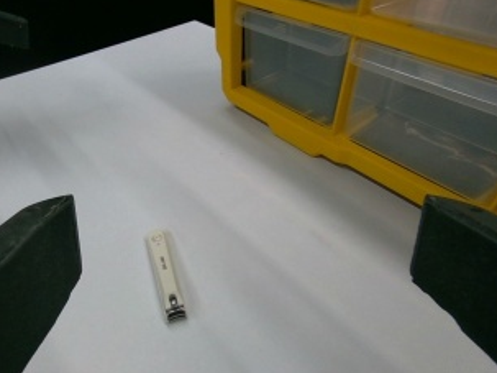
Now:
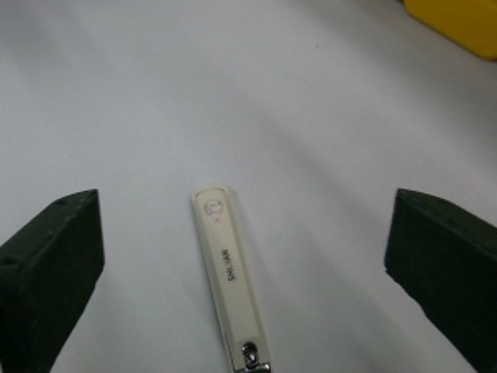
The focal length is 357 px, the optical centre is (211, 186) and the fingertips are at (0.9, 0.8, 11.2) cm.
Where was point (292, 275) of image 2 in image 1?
[200, 270]
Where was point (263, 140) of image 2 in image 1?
[186, 205]
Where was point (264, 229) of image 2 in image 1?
[186, 250]
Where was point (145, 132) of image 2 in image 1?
[117, 206]
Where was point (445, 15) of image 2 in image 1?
[288, 134]
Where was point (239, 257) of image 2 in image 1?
[169, 259]
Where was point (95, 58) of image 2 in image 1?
[86, 165]
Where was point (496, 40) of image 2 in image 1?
[312, 146]
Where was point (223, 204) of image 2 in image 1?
[162, 236]
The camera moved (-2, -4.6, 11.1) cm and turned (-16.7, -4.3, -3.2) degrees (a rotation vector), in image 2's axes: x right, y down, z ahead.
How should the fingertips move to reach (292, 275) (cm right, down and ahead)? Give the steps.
In image 1: (200, 270)
Lens distortion: small
Corrected for the turn = (200, 270) rotated by (16.7, 4.3, 3.2) degrees = (225, 164)
Shift in y = 164 - 275 = -111 px
Pixels from centre = 164 - 186 = -22 px
Depth = (focal length * move down - pixels from centre * move ahead) / shift = (357 * (-4.6) - (-22) * 11.1) / (-111) = (-1642.2 - (-244.2)) / (-111) = -1398 / (-111) = 12.6 cm
Right of the camera = (x - centre x) * depth / focal length = (292 - 211) * 12.6 / 357 = 2.9 cm
Down from the camera = (y - centre y) * depth / focal length = (275 - 186) * 12.6 / 357 = 3.1 cm
Offset = (right, down, depth) - fingertips = (2.9, 3.1, 12.6) - (0.9, 0.8, 11.2) = (2.0, 2.3, 1.4) cm
Would closing now pinch that exact spot? no
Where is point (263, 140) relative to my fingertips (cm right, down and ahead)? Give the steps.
In image 1: (186, 205)
Lens distortion: small
Corrected for the turn = (186, 205) rotated by (16.7, 4.3, 3.2) degrees = (215, 99)
Shift in x = 215 - 263 = -48 px
Pixels from centre = 215 - 211 = 4 px
Depth = (focal length * move right - pixels from centre * move ahead) / shift = (357 * (-2) - 4 * 11.1) / (-48) = (-714 - 44.4) / (-48) = -758.4 / (-48) = 15.8 cm
Right of the camera = (x - centre x) * depth / focal length = (263 - 211) * 15.8 / 357 = 2.3 cm
Down from the camera = (y - centre y) * depth / focal length = (140 - 186) * 15.8 / 357 = -2.0 cm
Offset = (right, down, depth) - fingertips = (2.3, -2.0, 15.8) - (0.9, 0.8, 11.2) = (1.4, -2.8, 4.6) cm
Would closing now pinch that exact spot? no
